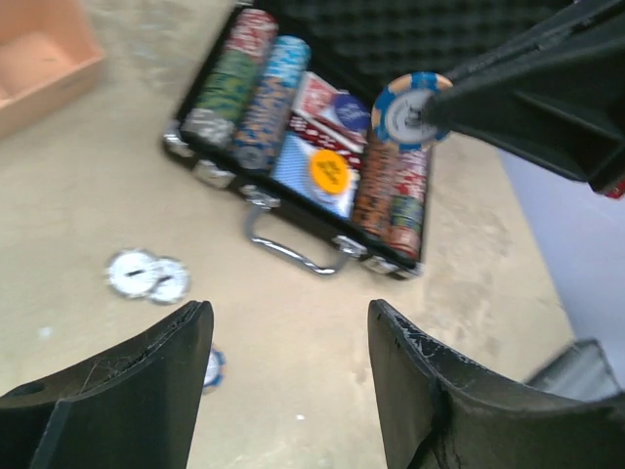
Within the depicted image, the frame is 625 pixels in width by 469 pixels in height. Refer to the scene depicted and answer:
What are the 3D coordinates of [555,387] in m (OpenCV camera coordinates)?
(0.340, 0.214, 0.581)

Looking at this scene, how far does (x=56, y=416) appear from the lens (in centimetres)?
5.7

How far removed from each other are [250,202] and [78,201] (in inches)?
5.38

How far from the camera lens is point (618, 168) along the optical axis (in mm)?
173

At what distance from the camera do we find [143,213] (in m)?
0.344

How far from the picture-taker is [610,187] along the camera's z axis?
17.7 centimetres

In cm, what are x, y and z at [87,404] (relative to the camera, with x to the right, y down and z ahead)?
(-3.5, 2.7, 6.5)

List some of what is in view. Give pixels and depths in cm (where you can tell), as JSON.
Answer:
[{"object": "blue-and-orange poker chip", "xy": [412, 108], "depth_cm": 17.9}, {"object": "blue-edged chip", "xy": [213, 366]}, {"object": "yellow button", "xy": [329, 171], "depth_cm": 42.7}]

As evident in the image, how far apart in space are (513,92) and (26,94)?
0.302 m

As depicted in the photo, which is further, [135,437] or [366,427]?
[366,427]

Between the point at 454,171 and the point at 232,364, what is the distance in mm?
448

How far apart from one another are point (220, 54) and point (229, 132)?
0.092 m

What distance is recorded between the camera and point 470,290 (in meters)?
0.557

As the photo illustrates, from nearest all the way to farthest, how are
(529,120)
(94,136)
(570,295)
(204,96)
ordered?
(529,120), (94,136), (204,96), (570,295)

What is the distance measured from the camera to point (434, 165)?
1.986ft

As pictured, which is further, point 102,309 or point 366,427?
point 366,427

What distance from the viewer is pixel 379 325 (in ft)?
0.404

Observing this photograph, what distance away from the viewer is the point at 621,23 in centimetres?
15.0
